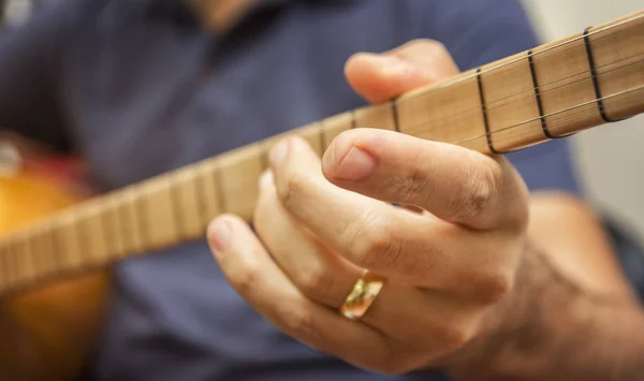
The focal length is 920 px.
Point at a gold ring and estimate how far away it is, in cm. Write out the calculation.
Position in the image: (362, 295)
Endpoints: (347, 317), (376, 275)
Span in pixels = √((376 − 347)² + (317 − 275)²) = 51 px
Real span ≈ 1.9 cm
Depth = focal length × real span / span in pixels = 920 × 1.9 / 51 = 34.3 cm
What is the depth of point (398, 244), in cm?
31.4
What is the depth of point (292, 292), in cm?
35.5
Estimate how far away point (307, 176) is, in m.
0.33
